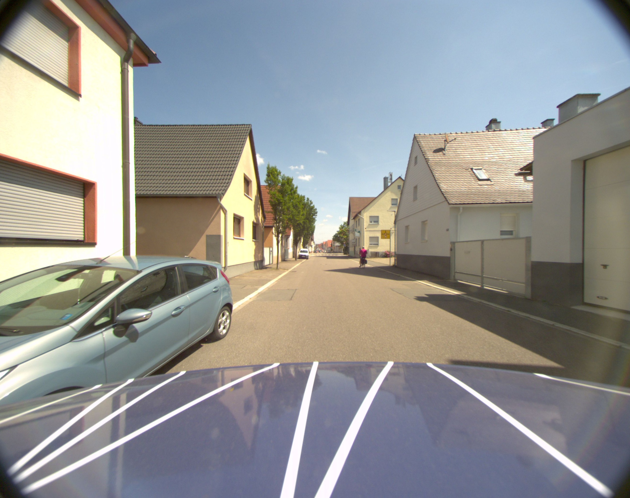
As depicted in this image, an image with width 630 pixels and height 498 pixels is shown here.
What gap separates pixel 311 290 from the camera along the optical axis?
30.8 ft

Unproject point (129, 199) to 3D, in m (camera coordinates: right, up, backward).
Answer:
(-4.42, 1.24, -5.24)

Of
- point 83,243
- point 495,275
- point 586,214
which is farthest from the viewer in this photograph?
point 495,275

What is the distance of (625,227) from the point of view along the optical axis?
4770 mm

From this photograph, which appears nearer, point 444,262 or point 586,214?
point 586,214

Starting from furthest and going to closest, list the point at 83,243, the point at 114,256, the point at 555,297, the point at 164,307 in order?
the point at 555,297 → the point at 114,256 → the point at 83,243 → the point at 164,307

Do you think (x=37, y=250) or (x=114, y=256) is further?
(x=114, y=256)

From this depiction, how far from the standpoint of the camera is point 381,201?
37580 millimetres

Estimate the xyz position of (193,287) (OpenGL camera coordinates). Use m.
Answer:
(-2.11, -0.62, -3.81)

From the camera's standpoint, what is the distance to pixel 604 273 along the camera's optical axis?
16.8 feet

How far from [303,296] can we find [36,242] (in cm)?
631

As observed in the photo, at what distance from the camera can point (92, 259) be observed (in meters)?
4.42

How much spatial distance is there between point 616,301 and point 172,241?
47.7 ft

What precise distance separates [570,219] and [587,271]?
1.34 meters

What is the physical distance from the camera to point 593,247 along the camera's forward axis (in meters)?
5.36

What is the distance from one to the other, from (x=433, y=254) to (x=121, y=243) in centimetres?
1344

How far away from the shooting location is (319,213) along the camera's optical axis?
2966cm

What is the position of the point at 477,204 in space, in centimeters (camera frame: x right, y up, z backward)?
(772, 223, -1062)

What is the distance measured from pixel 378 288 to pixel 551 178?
6305 millimetres

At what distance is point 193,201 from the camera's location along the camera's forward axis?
10664 mm

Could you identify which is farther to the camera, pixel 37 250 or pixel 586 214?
pixel 586 214

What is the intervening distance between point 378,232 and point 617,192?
108ft

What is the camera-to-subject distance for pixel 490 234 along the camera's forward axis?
10.7m
